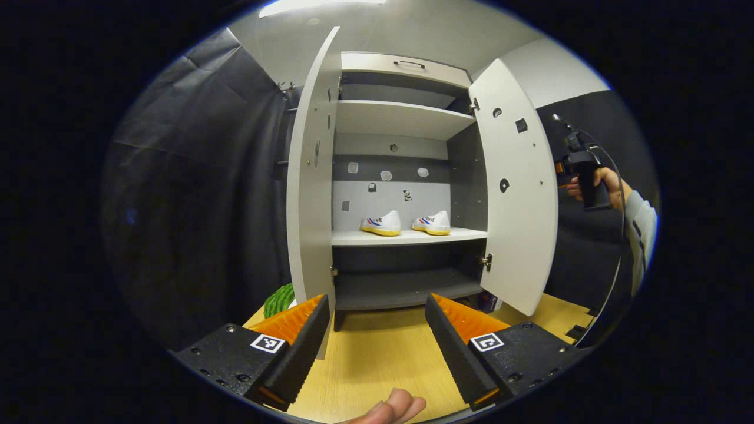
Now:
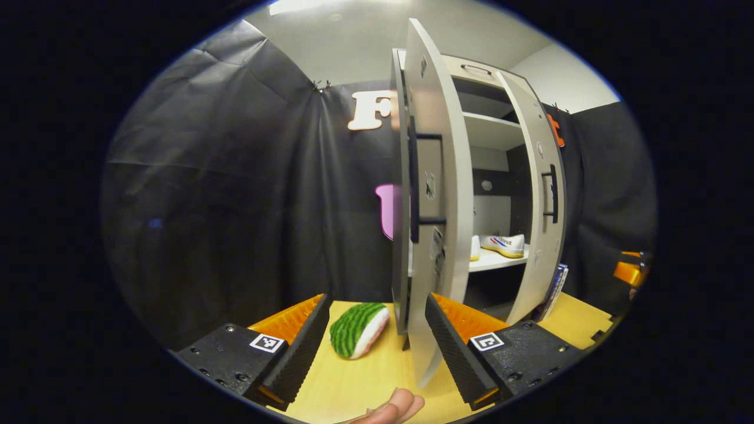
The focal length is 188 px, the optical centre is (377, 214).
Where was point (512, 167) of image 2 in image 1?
[450, 155]
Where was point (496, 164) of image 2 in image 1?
[434, 153]
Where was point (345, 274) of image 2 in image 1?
hidden
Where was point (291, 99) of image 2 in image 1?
[252, 100]
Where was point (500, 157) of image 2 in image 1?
[439, 146]
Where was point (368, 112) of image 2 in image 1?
hidden
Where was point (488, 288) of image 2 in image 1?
[426, 272]
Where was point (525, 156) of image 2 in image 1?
[462, 143]
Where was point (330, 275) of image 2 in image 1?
[280, 263]
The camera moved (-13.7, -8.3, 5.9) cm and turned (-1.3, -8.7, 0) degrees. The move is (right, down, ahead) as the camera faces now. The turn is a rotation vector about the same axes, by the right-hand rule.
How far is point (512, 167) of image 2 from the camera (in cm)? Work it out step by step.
In image 1: (450, 155)
Lens distortion: too large to triangulate
Depth by eye ≈ 63.0 cm
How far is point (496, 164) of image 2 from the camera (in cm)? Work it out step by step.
In image 1: (434, 153)
Lens distortion: too large to triangulate
Depth by eye ≈ 66.4 cm
